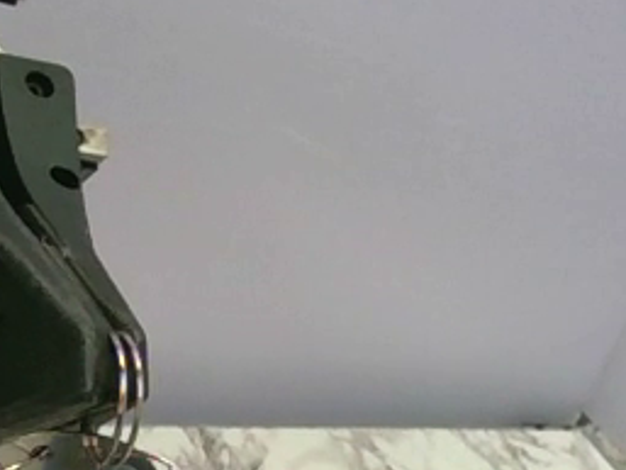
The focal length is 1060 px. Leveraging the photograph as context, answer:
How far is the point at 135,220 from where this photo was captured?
77.0 cm

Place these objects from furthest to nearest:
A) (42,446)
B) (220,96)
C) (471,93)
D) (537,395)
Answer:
(537,395), (471,93), (220,96), (42,446)

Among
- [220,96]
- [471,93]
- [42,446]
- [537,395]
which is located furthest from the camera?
[537,395]

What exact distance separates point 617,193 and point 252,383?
1.086 ft

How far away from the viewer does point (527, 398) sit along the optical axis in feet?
3.331

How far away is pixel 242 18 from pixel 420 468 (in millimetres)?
382

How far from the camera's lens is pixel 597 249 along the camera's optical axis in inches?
37.50

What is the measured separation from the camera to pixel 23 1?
0.664 m

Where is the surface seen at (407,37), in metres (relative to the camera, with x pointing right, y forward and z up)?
(0.061, 0.783, 0.135)

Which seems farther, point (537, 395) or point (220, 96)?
point (537, 395)

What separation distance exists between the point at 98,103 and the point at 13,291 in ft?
1.775

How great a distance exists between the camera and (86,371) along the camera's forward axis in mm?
169

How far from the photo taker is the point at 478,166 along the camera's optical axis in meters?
0.863

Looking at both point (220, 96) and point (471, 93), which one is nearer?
point (220, 96)

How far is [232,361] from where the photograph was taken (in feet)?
2.847

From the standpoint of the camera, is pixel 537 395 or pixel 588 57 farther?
pixel 537 395

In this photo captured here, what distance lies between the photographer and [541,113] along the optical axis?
0.859m

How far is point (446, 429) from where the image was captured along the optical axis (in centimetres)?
92.6

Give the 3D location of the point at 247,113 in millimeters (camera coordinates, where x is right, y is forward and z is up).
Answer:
(-49, 764, 85)

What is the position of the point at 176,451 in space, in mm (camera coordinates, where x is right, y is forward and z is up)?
(-103, 790, -164)

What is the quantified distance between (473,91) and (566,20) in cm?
7.8

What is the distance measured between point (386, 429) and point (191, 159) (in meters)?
0.295

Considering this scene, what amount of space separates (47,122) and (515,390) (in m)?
0.811
